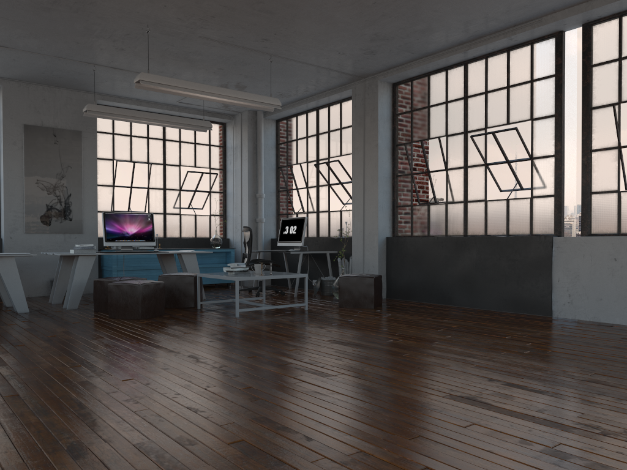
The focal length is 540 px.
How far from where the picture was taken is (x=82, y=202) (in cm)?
873

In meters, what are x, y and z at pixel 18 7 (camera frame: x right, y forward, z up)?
(-3.05, 5.60, 2.50)

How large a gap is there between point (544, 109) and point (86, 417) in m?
5.71

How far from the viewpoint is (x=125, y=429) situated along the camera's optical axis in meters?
2.44

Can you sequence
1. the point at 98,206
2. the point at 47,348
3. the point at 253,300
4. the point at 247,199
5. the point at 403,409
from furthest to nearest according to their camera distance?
1. the point at 247,199
2. the point at 98,206
3. the point at 253,300
4. the point at 47,348
5. the point at 403,409

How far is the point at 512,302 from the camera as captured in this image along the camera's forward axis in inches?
251

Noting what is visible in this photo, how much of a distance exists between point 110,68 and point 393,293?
5.10 meters

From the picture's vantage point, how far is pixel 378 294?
6.88 metres

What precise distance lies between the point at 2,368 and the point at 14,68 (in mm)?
5572

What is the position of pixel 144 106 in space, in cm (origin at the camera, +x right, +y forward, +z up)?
(-292, 936, 248)

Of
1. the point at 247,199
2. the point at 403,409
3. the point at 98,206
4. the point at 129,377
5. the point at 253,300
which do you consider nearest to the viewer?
the point at 403,409

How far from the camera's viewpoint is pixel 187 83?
20.5 feet

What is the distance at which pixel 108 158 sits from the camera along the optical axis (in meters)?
9.31

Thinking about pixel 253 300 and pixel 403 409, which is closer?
pixel 403 409

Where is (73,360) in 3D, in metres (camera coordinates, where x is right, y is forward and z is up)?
(-1.71, 3.86, -0.79)

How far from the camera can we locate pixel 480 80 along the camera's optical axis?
6.87 meters

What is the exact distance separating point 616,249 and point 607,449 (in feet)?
12.6

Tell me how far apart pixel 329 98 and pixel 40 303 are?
530 centimetres

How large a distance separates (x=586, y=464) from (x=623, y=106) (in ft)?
14.9

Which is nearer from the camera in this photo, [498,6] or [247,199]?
[498,6]

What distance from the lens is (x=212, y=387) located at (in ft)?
10.3

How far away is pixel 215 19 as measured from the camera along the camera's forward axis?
5903mm

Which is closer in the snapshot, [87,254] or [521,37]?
[521,37]
